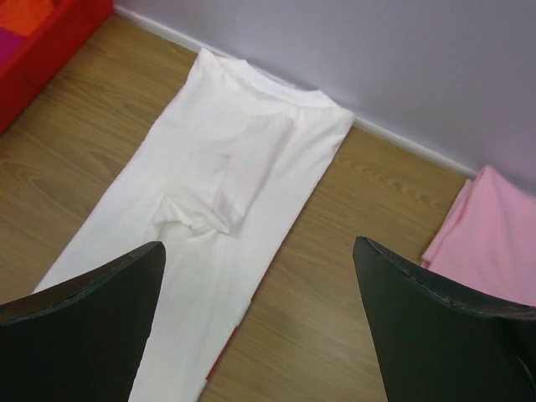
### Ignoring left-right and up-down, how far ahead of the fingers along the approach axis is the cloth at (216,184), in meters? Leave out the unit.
0.240

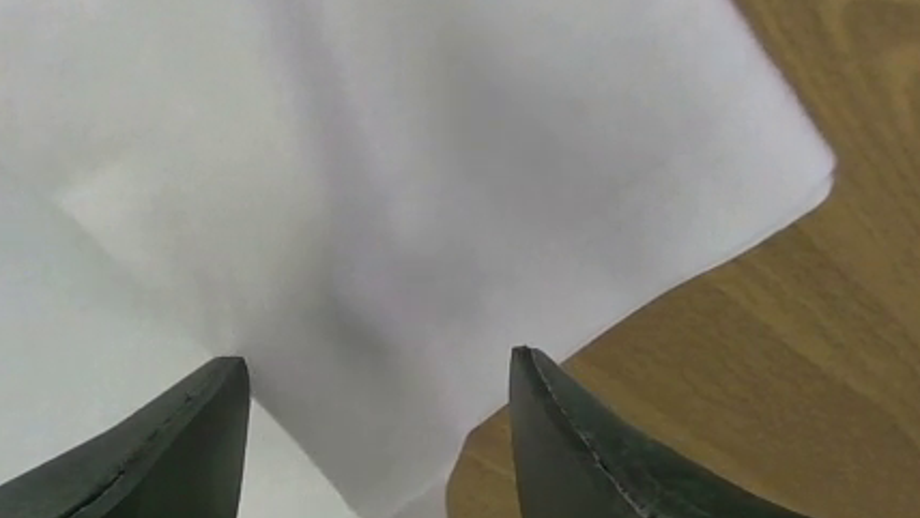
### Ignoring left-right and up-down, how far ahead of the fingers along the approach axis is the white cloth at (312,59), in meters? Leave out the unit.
0.042

